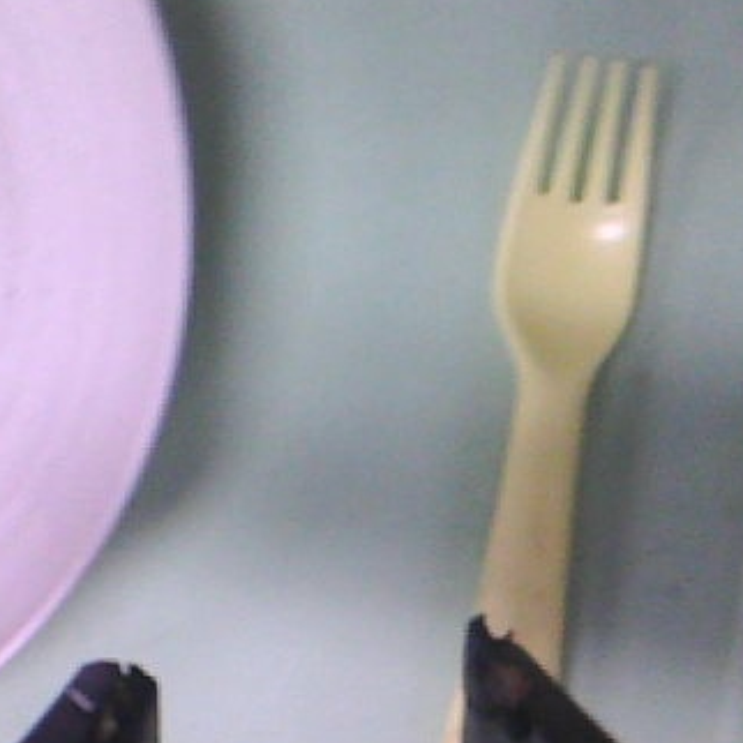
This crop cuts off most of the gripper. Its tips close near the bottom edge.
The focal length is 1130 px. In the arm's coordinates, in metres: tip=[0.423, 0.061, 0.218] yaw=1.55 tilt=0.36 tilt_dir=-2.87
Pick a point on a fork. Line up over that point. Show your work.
Fork: pixel (568, 264)
Spot straight below the gripper: (360, 584)
Gap right in the picture ≈ 0.039 m
Gap up in the picture ≈ 0.060 m
Picture right, in the arm's axes = (cos(yaw), sin(yaw)) = (cos(1.55), sin(1.55)) = (0.021, 1.000)
Picture up, in the arm's axes = (-sin(yaw), cos(yaw)) = (-1.000, 0.021)
Move = gap right × picture right + gap up × picture up = 0.039 × (0.021, 1.000) + 0.060 × (-1.000, 0.021) = (-0.059, 0.040) m
Target = tip + move = (0.423, 0.061) + (-0.059, 0.040) = (0.364, 0.101) m
Length of the move = √((-0.059)² + 0.040²) = 0.071 m
Lined up already (within 0.02 m)? 0.071 ≥ 0.02, so no
